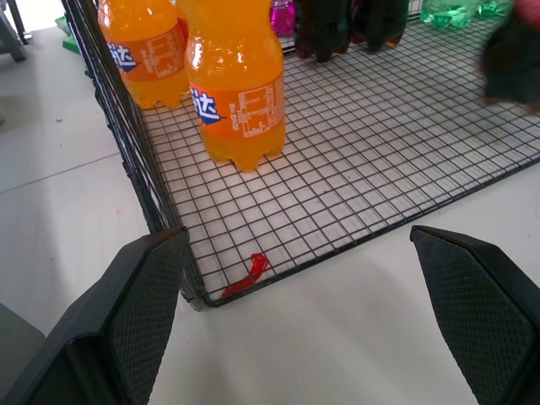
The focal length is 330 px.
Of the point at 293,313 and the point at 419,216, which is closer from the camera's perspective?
the point at 293,313

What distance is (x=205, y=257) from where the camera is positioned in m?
0.196

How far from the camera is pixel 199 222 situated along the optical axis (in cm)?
21.6

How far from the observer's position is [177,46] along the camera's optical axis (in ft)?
0.906

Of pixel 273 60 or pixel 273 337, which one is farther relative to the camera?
pixel 273 60

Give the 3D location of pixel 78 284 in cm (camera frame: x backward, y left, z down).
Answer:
(-18.8, 10.8, 4.5)

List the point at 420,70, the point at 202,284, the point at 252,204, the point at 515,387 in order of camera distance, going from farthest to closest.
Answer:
the point at 420,70 → the point at 252,204 → the point at 202,284 → the point at 515,387

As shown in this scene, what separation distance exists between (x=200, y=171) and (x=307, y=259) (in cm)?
10.9

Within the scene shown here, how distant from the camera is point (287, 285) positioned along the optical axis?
17.9cm

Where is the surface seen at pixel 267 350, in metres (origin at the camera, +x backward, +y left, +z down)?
(-0.156, 0.001, 0.068)

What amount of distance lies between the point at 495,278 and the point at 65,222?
238 millimetres

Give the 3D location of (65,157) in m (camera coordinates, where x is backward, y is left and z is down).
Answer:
(-0.269, 0.166, -0.039)

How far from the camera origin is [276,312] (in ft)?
0.554

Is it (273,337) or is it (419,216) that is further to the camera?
(419,216)

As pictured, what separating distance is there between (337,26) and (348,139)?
132mm

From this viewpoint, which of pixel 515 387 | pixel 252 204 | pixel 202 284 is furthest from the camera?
pixel 252 204

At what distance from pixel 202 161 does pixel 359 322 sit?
0.161 meters

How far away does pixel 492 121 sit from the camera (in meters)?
0.264

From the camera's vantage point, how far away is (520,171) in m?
0.225

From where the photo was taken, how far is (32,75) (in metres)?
0.375

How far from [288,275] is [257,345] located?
41 millimetres

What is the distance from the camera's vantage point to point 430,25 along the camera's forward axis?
1.274 feet

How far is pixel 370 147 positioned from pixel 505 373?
207 millimetres
